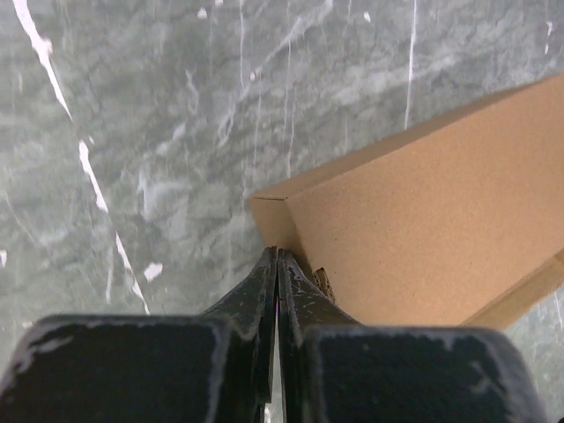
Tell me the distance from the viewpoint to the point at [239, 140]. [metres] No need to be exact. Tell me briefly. 0.17 meters from the camera.
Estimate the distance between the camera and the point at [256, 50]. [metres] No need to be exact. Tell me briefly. 0.17 meters.
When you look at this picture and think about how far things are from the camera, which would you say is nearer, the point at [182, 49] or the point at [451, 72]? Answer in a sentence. I'd say the point at [182, 49].
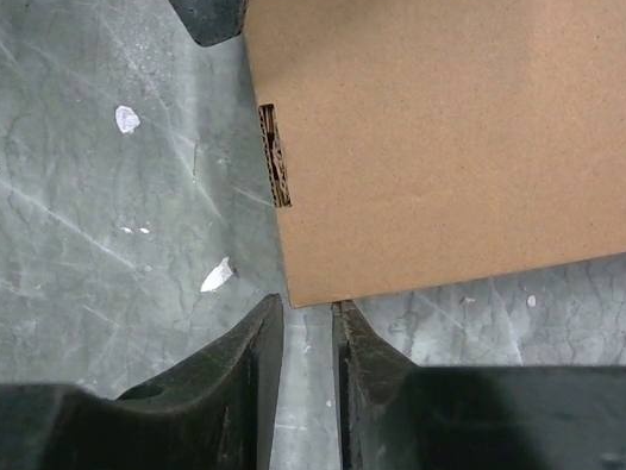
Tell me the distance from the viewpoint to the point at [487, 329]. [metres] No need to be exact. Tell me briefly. 0.19 meters from the camera.
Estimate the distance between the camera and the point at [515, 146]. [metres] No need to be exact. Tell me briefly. 0.14 meters.
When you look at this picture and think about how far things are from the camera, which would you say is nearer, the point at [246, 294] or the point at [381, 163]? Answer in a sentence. I'd say the point at [381, 163].
